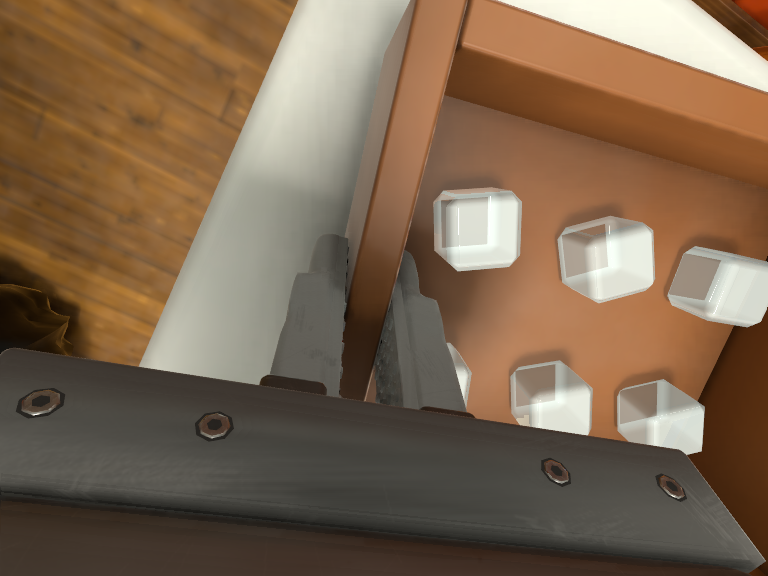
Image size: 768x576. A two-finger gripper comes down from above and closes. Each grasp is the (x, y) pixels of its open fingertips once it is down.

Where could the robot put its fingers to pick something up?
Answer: [[522, 285], [664, 219]]

